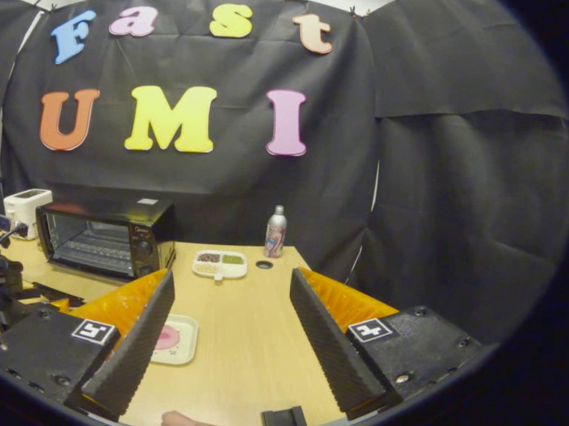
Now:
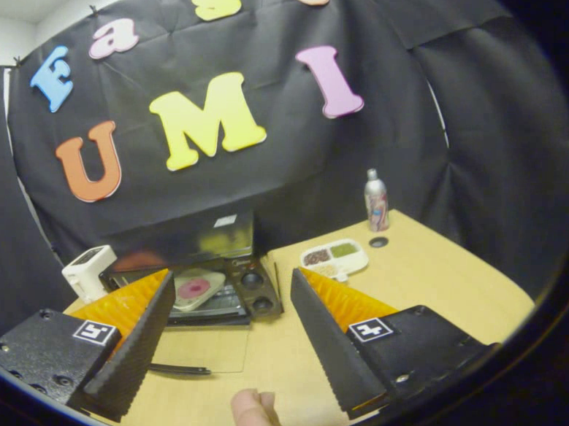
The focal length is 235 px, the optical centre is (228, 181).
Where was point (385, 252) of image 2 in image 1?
[264, 273]
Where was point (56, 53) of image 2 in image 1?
[85, 15]
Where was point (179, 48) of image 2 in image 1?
[179, 51]
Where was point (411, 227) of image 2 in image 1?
[298, 263]
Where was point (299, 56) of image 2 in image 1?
[270, 94]
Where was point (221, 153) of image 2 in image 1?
[171, 149]
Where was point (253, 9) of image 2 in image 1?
[258, 38]
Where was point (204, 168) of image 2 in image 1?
[152, 156]
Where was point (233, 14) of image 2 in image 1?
[238, 37]
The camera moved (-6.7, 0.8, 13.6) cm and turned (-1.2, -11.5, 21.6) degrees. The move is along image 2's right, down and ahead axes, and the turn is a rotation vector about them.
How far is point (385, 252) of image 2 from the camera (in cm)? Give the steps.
Match in image 1: (264, 273)
Lens distortion: too large to triangulate
Estimated depth: about 46.6 cm
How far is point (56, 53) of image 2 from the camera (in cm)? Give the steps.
Match in image 1: (85, 15)
Lens distortion: too large to triangulate
Estimated depth: about 68.0 cm
